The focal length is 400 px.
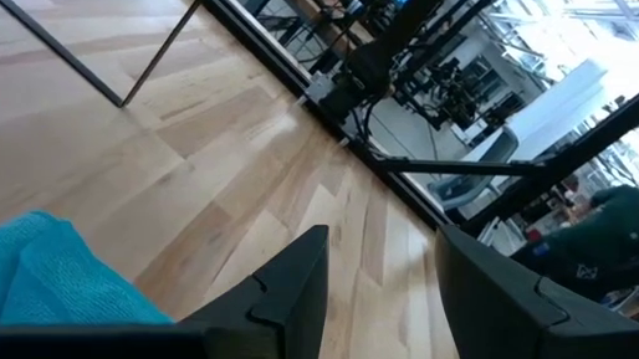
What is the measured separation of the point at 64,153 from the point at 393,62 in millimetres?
537

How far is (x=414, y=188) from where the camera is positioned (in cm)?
82.3

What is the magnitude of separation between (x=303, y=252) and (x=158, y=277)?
0.25m

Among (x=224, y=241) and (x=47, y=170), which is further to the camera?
(x=224, y=241)

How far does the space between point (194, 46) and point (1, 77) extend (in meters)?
0.30

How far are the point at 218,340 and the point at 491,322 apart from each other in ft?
0.18

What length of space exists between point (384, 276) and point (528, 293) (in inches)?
19.02

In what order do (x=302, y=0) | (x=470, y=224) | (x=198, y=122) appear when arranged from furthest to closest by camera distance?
(x=302, y=0) > (x=470, y=224) > (x=198, y=122)

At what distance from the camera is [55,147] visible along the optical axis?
30.9 centimetres

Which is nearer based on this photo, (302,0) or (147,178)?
(147,178)

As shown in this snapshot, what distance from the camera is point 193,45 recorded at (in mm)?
584

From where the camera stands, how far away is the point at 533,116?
264.2cm

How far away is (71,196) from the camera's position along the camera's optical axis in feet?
0.96

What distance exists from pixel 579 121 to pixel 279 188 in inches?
114.12

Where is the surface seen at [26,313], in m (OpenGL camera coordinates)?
(-0.141, -0.065, -0.205)

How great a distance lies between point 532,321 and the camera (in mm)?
59

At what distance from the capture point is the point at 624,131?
2.162ft

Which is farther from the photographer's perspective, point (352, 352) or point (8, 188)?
point (352, 352)

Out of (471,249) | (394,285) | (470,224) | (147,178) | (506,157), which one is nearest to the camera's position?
(471,249)

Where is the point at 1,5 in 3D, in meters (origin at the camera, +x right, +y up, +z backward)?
(-0.271, 0.149, -0.364)

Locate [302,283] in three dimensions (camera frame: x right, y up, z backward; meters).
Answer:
(-0.003, -0.018, -0.072)

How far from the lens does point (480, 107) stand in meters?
3.66

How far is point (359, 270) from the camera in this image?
49.8 centimetres
